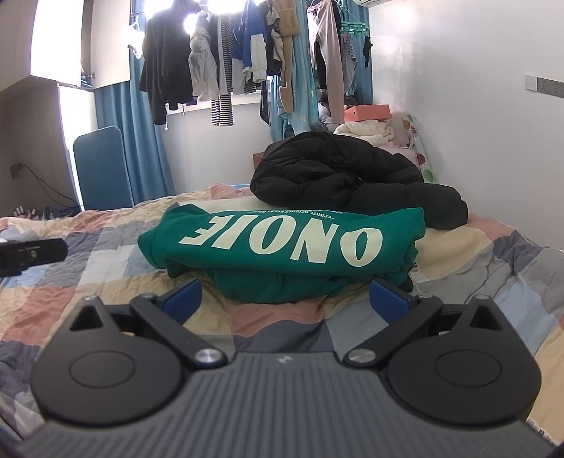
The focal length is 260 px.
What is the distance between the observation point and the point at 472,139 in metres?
1.38

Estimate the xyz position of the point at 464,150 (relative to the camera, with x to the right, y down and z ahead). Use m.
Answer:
(1.229, -0.491, 1.465)

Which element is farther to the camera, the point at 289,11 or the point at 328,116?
the point at 328,116

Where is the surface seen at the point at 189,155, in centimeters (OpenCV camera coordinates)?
(-92.9, -62.7, 231.8)

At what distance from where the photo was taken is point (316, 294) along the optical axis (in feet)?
1.16

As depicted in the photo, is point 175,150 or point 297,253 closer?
point 297,253

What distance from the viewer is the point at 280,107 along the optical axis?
170.3 cm

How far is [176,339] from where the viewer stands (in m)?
0.06

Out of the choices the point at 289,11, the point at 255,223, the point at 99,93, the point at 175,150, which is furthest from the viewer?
the point at 175,150

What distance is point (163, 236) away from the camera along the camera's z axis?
43.7cm

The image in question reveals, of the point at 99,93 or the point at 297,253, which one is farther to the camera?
the point at 99,93

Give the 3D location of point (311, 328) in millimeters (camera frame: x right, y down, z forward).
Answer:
(31, 135, 309)

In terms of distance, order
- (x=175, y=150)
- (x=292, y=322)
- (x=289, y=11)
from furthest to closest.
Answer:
(x=175, y=150), (x=289, y=11), (x=292, y=322)

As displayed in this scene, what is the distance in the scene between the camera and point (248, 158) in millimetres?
2559

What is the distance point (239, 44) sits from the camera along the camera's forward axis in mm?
1486

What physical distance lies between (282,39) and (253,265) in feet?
5.11

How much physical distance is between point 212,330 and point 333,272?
7.69 inches

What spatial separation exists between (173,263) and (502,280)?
1.913ft

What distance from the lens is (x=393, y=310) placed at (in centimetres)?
10.1

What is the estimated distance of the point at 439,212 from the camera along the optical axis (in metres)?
0.53

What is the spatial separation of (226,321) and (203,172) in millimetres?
2278

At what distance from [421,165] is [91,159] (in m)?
2.27

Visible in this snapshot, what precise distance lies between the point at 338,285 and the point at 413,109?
1.98 metres
